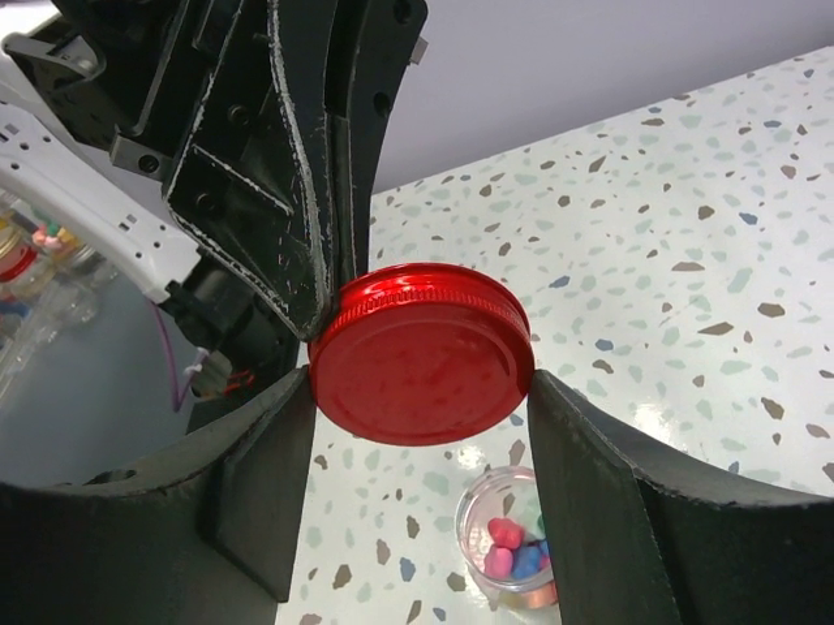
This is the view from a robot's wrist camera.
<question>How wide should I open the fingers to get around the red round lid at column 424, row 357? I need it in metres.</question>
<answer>0.057 m</answer>
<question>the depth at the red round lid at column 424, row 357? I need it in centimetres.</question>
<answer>13.1 cm</answer>
